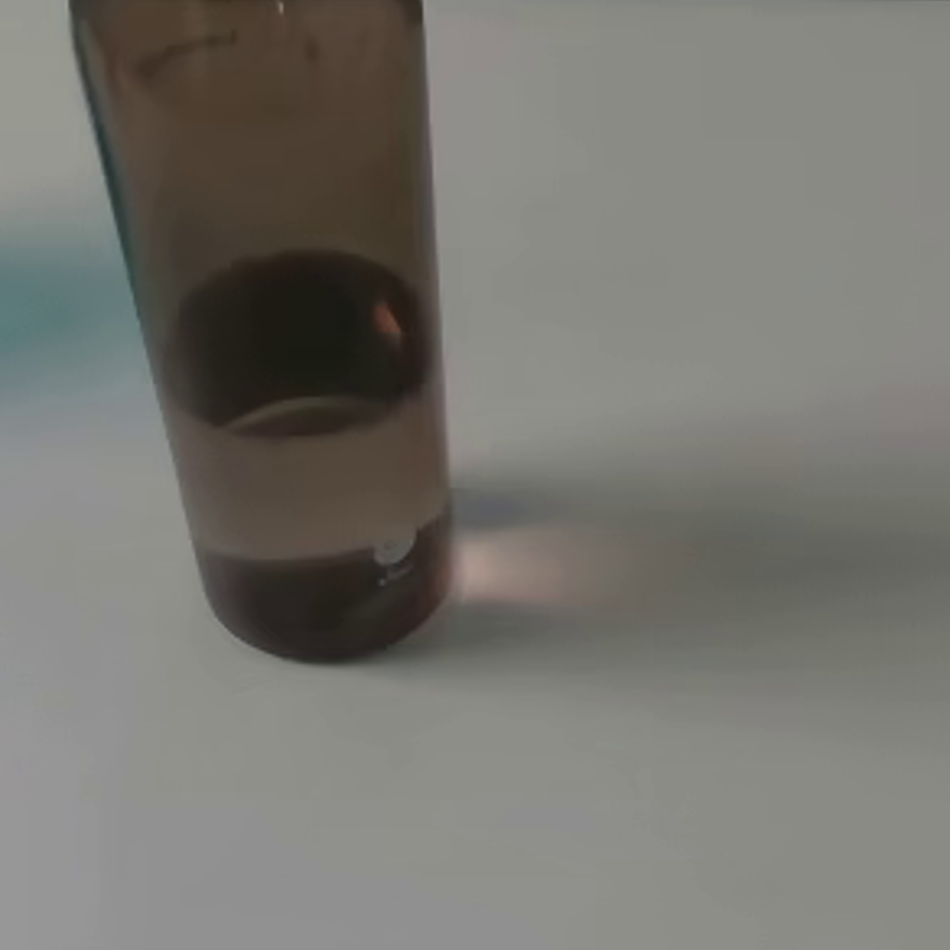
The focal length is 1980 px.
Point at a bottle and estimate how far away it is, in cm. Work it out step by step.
Pixel: (268, 252)
Edges: (115, 217), (430, 198)
Apparent size = √((430 - 115)² + (217 - 198)²) = 316 px
Actual size ≈ 5.8 cm
Depth = focal length × actual size / apparent size = 1980 × 5.8 / 316 = 36.3 cm
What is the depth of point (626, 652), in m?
0.463
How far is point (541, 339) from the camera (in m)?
0.533
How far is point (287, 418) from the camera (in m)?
0.393
